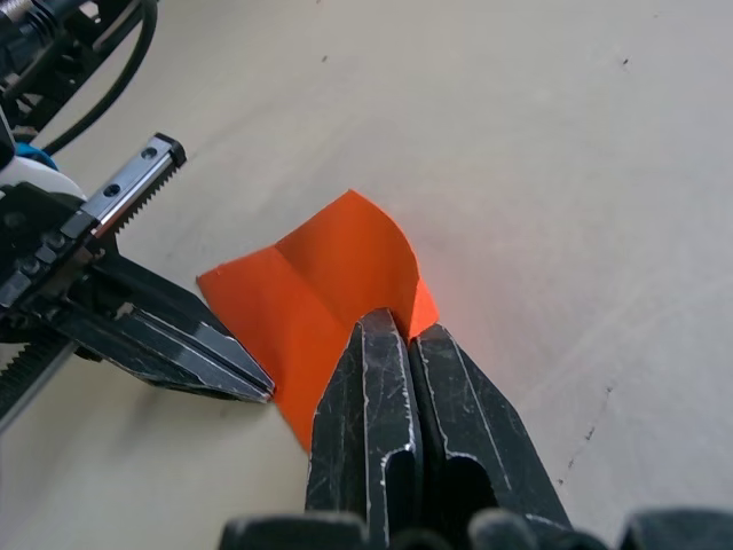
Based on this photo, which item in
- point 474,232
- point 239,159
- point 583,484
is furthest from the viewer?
point 239,159

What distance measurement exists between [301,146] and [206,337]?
105 millimetres

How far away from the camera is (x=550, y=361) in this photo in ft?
0.36

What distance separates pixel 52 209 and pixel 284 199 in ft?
0.28

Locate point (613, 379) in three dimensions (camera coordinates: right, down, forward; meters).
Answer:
(0.057, 0.025, 0.102)

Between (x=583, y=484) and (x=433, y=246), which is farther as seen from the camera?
(x=433, y=246)

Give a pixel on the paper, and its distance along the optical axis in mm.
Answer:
[333,292], 142 mm

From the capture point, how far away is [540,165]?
14.1 cm

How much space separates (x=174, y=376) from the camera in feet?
0.46

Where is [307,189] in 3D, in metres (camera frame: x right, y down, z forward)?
(-0.025, -0.035, 0.191)

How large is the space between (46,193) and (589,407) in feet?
0.57

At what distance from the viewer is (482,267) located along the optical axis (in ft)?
0.44

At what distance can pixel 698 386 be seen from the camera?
0.09 meters

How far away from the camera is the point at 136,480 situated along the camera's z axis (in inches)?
6.43

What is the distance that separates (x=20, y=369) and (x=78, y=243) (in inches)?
1.86

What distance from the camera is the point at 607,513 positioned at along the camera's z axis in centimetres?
9.0

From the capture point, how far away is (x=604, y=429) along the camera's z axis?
98mm
